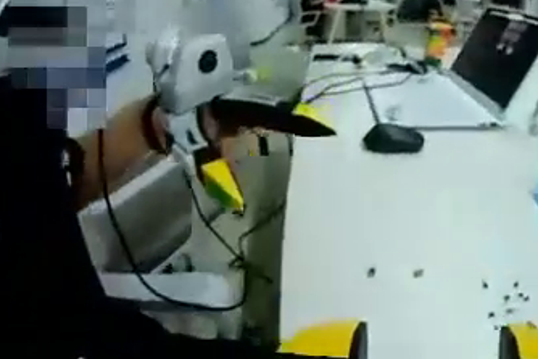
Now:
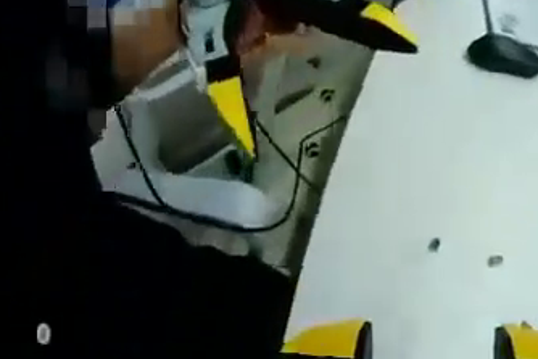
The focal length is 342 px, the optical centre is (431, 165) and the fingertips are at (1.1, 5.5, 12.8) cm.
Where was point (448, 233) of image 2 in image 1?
[381, 260]
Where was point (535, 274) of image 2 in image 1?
[453, 275]
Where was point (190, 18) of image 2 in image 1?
[170, 121]
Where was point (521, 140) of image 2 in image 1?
[418, 196]
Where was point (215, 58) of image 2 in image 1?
[199, 148]
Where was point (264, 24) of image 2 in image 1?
[218, 129]
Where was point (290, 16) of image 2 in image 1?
[237, 122]
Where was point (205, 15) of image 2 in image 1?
[179, 120]
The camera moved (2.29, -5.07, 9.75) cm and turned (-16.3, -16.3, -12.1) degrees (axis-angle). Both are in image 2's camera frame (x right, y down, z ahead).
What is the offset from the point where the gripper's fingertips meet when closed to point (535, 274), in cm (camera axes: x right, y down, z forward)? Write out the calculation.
Same point in image 1: (453, 275)
Lens distortion: small
With the camera's turn undone = (453, 275) rotated by (16.3, 16.3, 12.1) degrees = (537, 190)
Disparity in y = 190 - 274 = -84 px
Pixels from centre = 190 - 165 = 25 px
Depth = (focal length · move down - pixels from centre · move ahead) / disparity = (342 · (-5.07) - 25 · 9.75) / (-84) = (-1733.94 - 243.75) / (-84) = -1977.69 / (-84) = 23.5 cm
Right of the camera ≈ 7.7 cm
Down from the camera ≈ 8.1 cm
Offset = (right, down, depth) - fingertips = (7.7, 8.1, 23.5) - (1.1, 5.5, 12.8) = (6.6, 2.6, 10.7) cm
Between the fingers? no
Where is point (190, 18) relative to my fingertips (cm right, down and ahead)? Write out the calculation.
Same point in image 1: (170, 121)
Lens distortion: significant, but it mostly cancels in the depth
With the camera's turn undone = (170, 121) rotated by (16.3, 16.3, 12.1) degrees = (306, -12)
Disparity in x = 306 - 190 = 116 px
Pixels from centre = 306 - 431 = -125 px
Depth = (focal length · move right - pixels from centre · move ahead) / disparity = (342 · 2.29 - (-125) · 9.75) / 116 = (783.18 - (-1218.75)) / 116 = 2001.93 / 116 = 17.3 cm
Right of the camera ≈ -16.3 cm
Down from the camera ≈ -10.0 cm
Offset = (right, down, depth) - fingertips = (-16.3, -10.0, 17.3) - (1.1, 5.5, 12.8) = (-17.4, -15.5, 4.5) cm
Between the fingers? no
